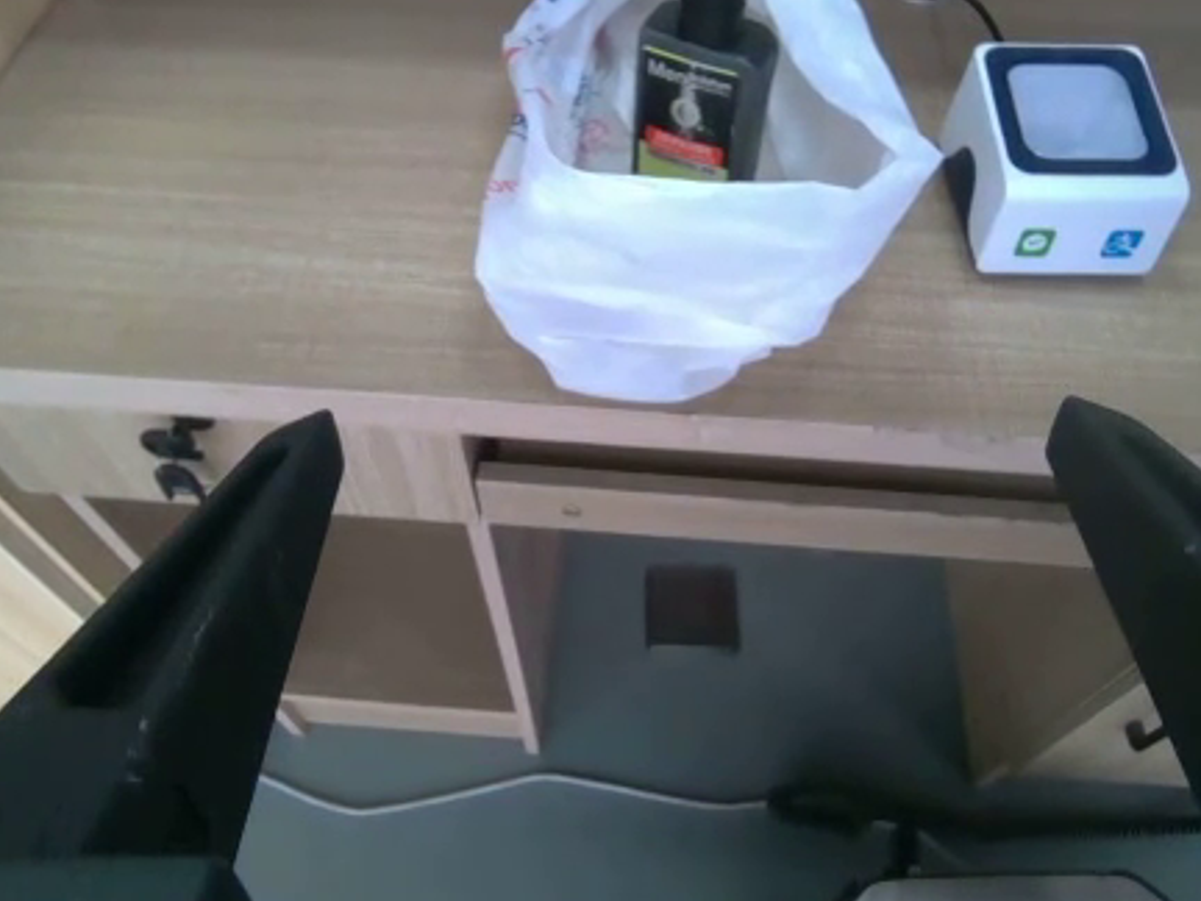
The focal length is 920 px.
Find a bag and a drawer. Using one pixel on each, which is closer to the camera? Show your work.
Bag: at (651, 276), depth ≈ 35.9 cm
Drawer: at (65, 454), depth ≈ 50.2 cm
Depths: 35.9 < 50.2
Closer to the camera: bag
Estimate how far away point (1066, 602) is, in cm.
80.6
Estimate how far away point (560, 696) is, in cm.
105.1
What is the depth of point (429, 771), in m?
1.01
